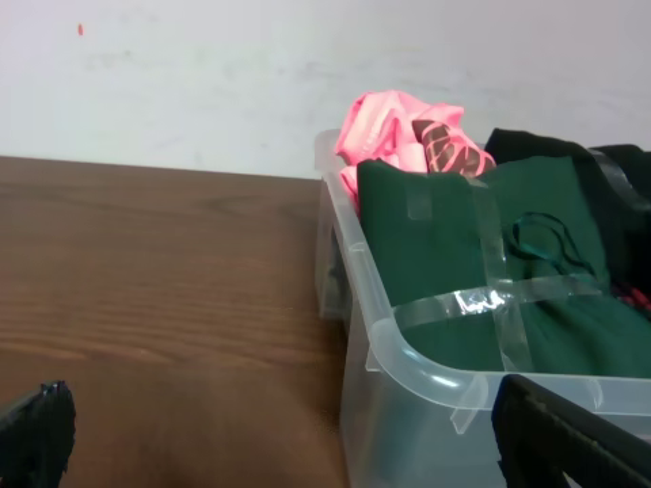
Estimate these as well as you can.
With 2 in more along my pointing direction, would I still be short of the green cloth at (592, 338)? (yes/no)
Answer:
Yes
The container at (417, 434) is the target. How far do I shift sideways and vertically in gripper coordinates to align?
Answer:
Right 2.3 in, down 2.9 in
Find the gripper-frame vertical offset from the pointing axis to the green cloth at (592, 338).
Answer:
Down 2.0 in
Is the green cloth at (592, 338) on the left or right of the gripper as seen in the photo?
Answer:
right
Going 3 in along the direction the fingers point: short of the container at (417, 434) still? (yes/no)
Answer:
No
